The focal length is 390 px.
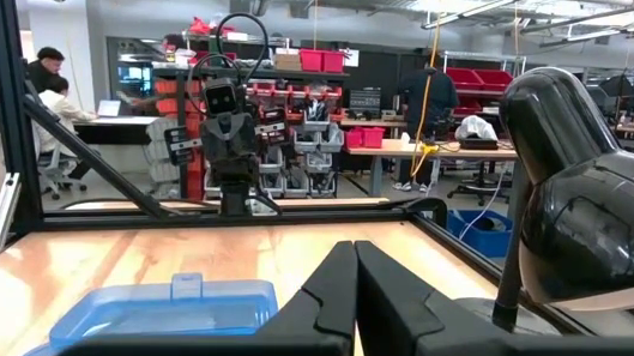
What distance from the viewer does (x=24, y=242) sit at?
0.61 meters

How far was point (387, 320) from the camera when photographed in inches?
2.80

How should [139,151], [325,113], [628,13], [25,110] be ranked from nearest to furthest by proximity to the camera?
[25,110] < [325,113] < [139,151] < [628,13]

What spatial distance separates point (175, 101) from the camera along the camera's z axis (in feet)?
7.71

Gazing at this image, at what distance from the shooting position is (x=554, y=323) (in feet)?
1.35

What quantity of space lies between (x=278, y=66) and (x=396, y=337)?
6.771 ft

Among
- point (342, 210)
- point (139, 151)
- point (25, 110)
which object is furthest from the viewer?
point (139, 151)

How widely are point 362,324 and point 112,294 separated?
449 mm

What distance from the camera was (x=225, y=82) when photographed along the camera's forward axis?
0.55 metres

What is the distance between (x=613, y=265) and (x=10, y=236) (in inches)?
30.34

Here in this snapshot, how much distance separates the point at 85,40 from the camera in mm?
4142

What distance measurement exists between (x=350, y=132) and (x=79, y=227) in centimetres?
167.0

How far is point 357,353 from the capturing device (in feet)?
1.21

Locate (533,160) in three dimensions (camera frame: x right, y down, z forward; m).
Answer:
(0.148, -0.012, 0.265)

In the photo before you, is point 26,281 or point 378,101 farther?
point 378,101

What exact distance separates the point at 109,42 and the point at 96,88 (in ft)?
1.68

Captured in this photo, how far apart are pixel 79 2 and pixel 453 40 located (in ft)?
13.67

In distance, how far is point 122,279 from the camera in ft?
1.67

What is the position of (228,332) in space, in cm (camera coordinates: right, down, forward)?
(-8.8, 15.3, 38.1)

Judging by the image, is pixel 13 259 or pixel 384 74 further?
pixel 384 74

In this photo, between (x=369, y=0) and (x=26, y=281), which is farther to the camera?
(x=369, y=0)

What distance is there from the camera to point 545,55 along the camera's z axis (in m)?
4.75

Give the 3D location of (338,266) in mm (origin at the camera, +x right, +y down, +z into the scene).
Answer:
(5, 20, 86)
